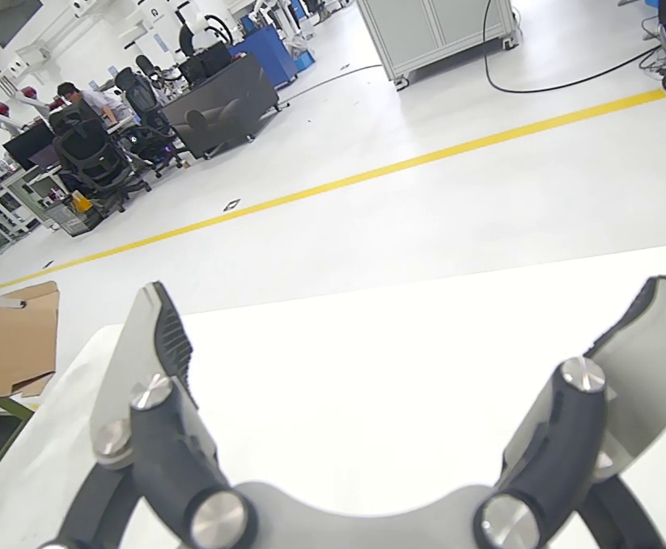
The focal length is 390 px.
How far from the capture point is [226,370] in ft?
1.777

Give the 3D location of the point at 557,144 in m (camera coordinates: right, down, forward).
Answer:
(0.949, -0.561, 1.501)

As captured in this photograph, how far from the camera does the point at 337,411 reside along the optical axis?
0.406 metres

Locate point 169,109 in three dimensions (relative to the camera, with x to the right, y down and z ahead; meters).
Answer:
(-1.256, -1.268, 3.014)

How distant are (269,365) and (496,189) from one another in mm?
1317

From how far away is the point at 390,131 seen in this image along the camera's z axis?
2.354m

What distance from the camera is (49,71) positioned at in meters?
5.211

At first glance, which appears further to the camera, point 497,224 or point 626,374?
point 497,224

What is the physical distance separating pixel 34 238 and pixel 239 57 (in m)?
3.328

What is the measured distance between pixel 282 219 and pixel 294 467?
1884 mm

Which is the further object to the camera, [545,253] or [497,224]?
[497,224]

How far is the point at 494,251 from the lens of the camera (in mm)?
1271

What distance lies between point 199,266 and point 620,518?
2.293m

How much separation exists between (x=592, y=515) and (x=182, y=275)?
92.10 inches

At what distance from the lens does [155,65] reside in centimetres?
329.5

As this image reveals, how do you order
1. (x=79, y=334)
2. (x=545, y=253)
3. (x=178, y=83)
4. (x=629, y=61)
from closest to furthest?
1. (x=545, y=253)
2. (x=629, y=61)
3. (x=79, y=334)
4. (x=178, y=83)

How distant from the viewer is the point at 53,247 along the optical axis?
3945 millimetres

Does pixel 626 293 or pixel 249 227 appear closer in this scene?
pixel 626 293

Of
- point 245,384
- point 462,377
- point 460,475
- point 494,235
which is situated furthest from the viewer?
point 494,235

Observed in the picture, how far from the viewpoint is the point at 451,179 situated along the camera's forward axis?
1.692 meters

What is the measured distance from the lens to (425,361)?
0.389 metres

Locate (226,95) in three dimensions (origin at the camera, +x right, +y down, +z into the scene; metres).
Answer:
(-0.838, -1.394, 3.017)

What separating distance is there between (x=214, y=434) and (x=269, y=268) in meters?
1.401
